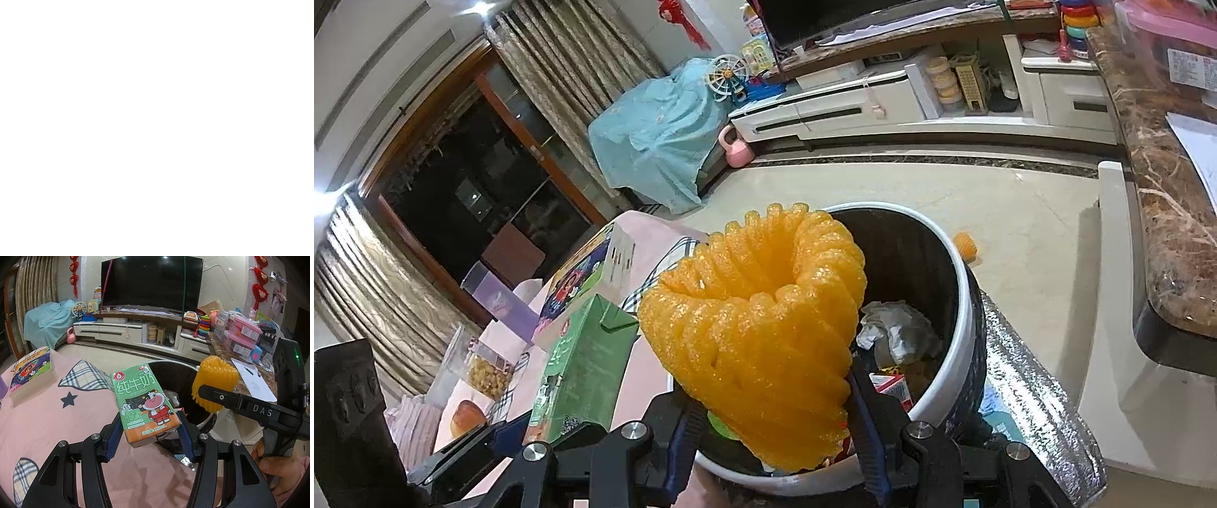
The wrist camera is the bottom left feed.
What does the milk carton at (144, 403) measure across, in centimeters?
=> Best guess: 4cm.
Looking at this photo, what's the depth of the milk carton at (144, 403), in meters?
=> 0.10m or so.
